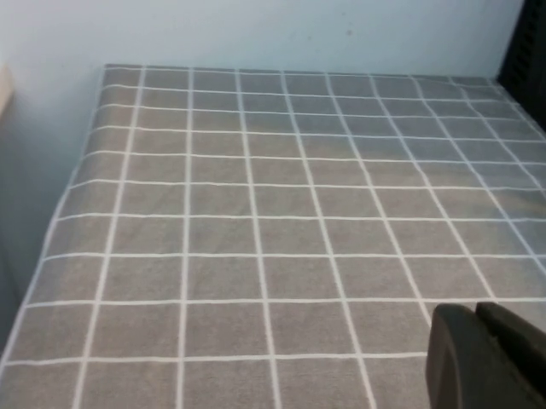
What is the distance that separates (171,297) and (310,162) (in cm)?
19.4

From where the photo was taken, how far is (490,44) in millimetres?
615

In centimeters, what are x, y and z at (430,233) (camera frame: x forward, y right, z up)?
(39.4, 12.2, -1.7)

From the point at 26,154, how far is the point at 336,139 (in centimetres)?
38.2

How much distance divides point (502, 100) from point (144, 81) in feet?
1.315

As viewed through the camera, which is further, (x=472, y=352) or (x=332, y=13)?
(x=332, y=13)

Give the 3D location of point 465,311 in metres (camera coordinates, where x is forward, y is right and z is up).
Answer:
(0.105, 0.039, -0.020)

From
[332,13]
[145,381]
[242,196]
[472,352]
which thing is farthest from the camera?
[332,13]

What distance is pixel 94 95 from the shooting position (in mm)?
589

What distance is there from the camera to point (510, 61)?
2.004ft

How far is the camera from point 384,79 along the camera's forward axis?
0.609 metres

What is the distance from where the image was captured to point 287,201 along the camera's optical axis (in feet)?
1.352

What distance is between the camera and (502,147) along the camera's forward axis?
1.663 feet

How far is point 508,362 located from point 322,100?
0.492m

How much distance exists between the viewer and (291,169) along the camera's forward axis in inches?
17.62

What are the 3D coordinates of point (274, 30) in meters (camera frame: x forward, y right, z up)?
(0.570, 0.005, 0.200)

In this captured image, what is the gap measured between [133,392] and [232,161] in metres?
0.229

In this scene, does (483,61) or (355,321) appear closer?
(355,321)

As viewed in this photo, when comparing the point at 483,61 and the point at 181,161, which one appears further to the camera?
the point at 483,61

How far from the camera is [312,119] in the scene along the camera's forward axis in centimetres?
52.2

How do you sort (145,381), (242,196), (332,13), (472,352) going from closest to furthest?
(472,352) < (145,381) < (242,196) < (332,13)

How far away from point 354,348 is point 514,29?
48.1cm

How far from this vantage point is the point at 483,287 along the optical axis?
35.2cm
